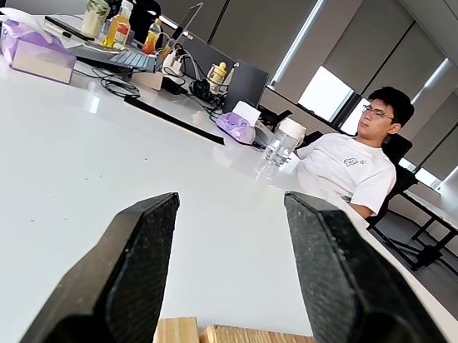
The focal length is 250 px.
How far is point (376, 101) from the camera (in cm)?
106.5
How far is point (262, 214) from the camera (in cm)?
46.7
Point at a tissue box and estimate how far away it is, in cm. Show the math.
Pixel: (34, 54)
Endpoints: (29, 73), (42, 29)
Size in the image = sqrt((42 - 29)**2 + (73 - 29)**2) = 46 px
Physical size ~ 8.0 cm
Depth = focal length * physical size / size in the image = 250 * 8.0 / 46 = 43.5 cm
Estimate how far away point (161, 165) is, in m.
0.422
